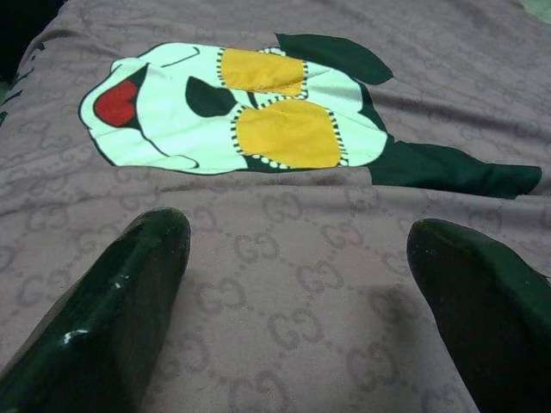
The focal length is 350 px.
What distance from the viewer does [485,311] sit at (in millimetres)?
69

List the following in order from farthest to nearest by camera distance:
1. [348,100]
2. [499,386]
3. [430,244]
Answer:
1. [348,100]
2. [430,244]
3. [499,386]

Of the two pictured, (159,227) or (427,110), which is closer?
(159,227)

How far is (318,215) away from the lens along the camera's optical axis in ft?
0.478

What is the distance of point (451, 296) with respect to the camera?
0.266ft

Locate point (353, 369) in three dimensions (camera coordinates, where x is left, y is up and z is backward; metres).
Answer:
(-0.022, -0.049, -0.106)

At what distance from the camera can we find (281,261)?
0.127m

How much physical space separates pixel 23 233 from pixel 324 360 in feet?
0.392

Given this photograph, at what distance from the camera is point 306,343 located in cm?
10.8

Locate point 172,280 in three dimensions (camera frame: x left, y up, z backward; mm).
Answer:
(27, -19, -90)

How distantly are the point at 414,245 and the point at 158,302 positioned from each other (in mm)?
71

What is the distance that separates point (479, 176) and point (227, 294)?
156mm

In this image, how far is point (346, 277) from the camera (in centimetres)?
12.5

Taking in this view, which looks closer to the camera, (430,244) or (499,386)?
(499,386)

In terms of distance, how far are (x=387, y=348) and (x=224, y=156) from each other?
12.6cm

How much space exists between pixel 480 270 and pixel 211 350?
0.075 meters

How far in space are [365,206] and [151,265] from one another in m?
0.102

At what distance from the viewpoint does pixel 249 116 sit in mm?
225

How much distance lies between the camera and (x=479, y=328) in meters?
0.070

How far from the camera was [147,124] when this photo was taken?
0.210m

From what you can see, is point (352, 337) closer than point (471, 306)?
No

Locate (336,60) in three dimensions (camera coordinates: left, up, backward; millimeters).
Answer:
(-48, 124, -296)

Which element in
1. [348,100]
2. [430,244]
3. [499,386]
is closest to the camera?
[499,386]
